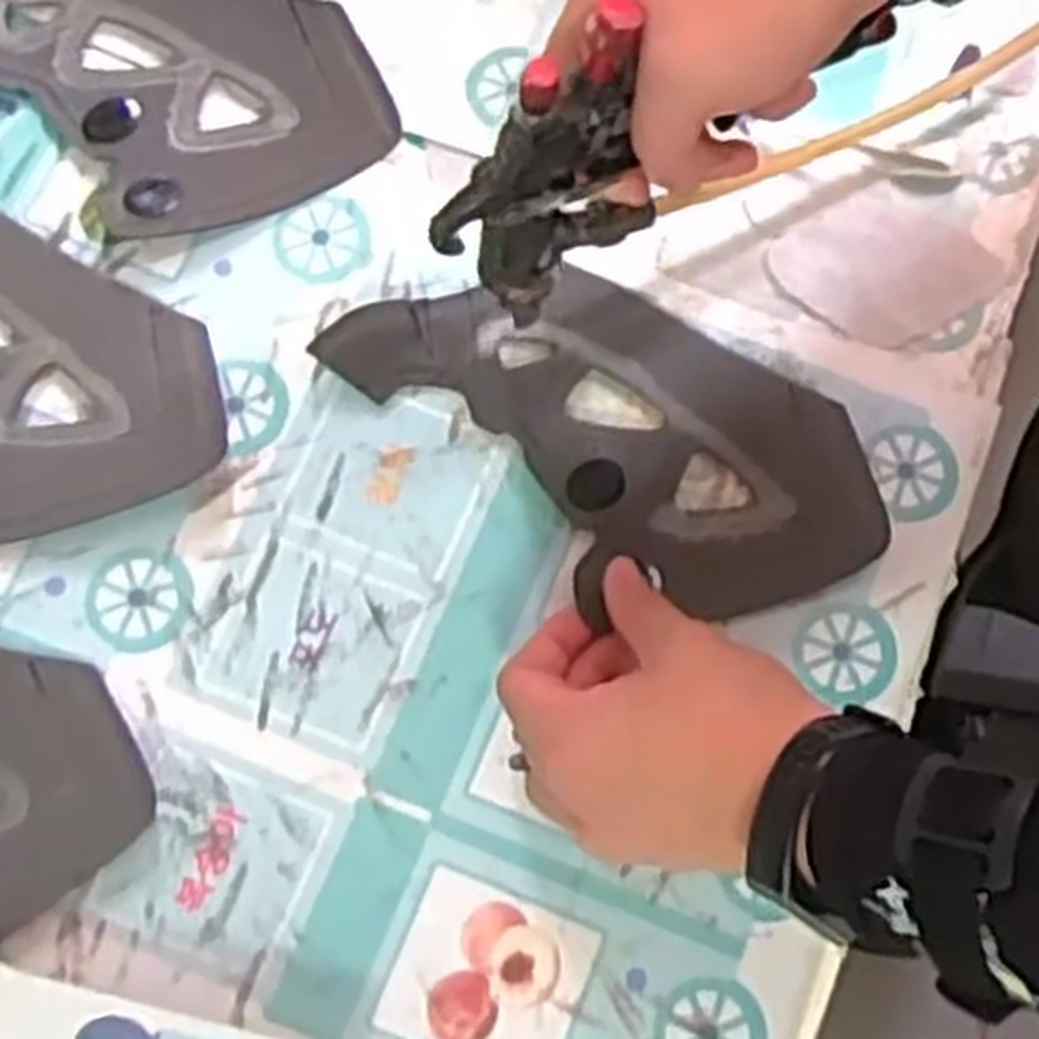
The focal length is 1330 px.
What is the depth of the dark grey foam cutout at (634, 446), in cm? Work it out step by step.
Endpoints: (312, 345), (886, 548)
True size ≈ 24.5 cm
Size in the image = √((886 − 312)² + (548 − 345)²) = 609 px
Depth = focal length × true size / size in the image = 1330 × 24.5 / 609 = 53.5 cm
